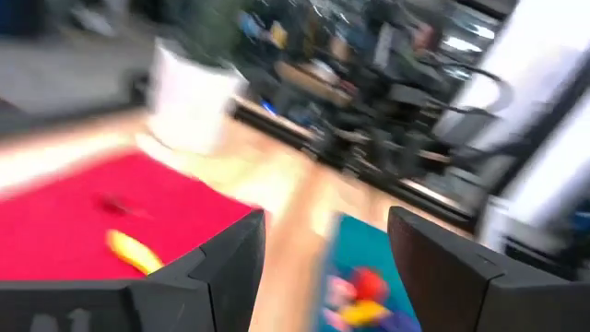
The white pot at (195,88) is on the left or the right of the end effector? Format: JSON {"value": "left"}
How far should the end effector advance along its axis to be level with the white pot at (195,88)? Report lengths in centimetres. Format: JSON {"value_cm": 37.2}
